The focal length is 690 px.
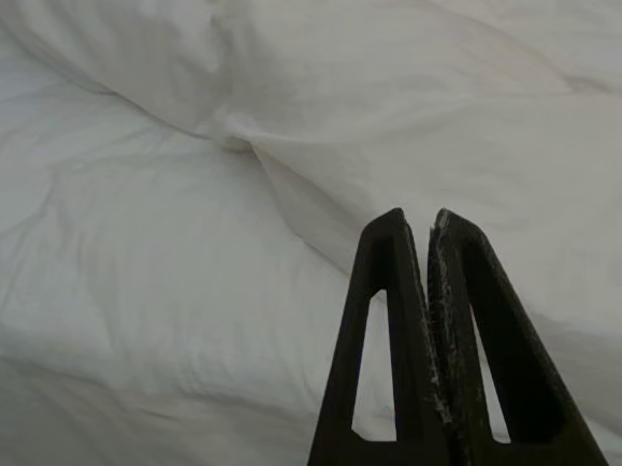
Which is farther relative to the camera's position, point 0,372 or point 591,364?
point 0,372

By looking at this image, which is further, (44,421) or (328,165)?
(44,421)

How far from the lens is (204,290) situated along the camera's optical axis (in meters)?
0.455

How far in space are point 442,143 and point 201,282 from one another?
180 millimetres

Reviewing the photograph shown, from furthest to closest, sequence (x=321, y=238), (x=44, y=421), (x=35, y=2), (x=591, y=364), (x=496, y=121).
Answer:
1. (x=35, y=2)
2. (x=44, y=421)
3. (x=321, y=238)
4. (x=496, y=121)
5. (x=591, y=364)

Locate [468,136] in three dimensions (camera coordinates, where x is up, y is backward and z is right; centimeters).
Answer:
(5.5, -39.6, 9.1)

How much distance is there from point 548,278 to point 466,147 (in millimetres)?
88

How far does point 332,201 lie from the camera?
42.0 cm

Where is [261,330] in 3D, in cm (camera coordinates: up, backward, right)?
(-6.1, -43.4, -3.0)

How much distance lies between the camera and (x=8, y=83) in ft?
2.066

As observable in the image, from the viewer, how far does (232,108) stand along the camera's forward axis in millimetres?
501

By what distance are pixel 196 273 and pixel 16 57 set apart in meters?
0.327

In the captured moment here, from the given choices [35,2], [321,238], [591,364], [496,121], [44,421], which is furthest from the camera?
[35,2]

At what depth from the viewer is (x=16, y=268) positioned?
1.583 ft

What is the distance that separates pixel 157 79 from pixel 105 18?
2.34 inches

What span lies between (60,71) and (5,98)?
5.0 centimetres

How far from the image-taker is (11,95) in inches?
24.22

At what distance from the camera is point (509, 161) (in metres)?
0.396

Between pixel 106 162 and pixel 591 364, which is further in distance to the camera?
pixel 106 162

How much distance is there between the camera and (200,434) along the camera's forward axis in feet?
1.495

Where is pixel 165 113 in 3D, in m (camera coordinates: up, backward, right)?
(0.094, -0.563, -0.113)

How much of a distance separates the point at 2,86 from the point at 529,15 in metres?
0.453

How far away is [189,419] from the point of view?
45.1cm
